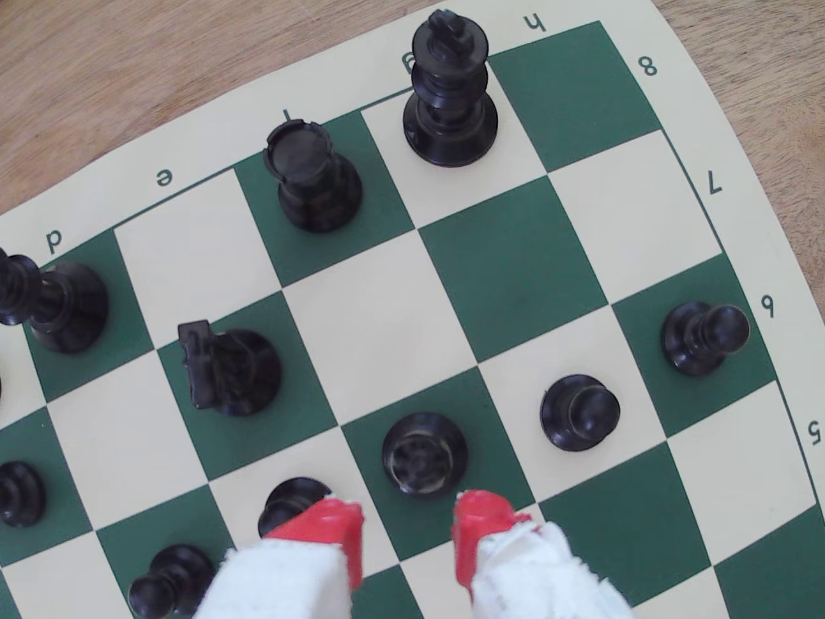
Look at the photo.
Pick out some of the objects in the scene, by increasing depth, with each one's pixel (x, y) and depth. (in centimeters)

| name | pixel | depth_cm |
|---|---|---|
| black chess pawn | [424, 453] | 15.6 |
| black chess pawn | [578, 412] | 16.2 |
| black chess pawn | [237, 372] | 17.5 |
| black chess pawn | [697, 336] | 17.6 |
| black chess pawn | [320, 190] | 17.9 |
| black chess pawn | [451, 119] | 17.9 |
| black chess pawn | [292, 497] | 18.2 |

